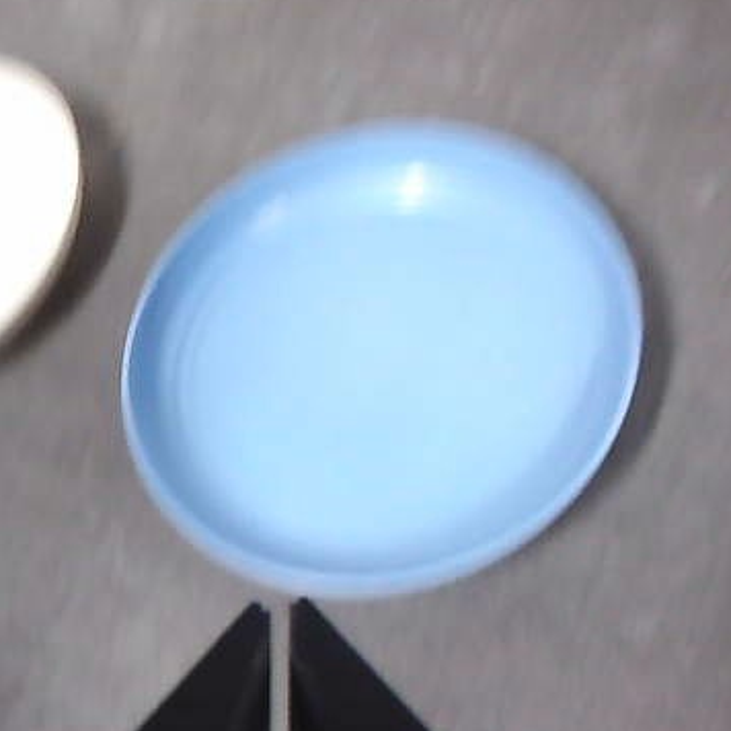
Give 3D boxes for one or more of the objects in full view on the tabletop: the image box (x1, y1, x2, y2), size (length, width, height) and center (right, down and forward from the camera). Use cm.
- blue plate: [121, 123, 643, 598], [19.5, 19.3, 2.2], [0.1, -0.6, 36.9] cm

